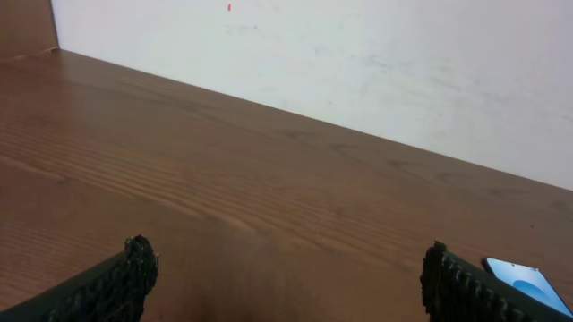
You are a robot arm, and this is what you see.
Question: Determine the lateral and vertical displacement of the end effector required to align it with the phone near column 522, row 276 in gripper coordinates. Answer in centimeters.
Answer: 28.5 right / 20.8 down

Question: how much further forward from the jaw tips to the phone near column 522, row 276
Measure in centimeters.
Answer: 18.3

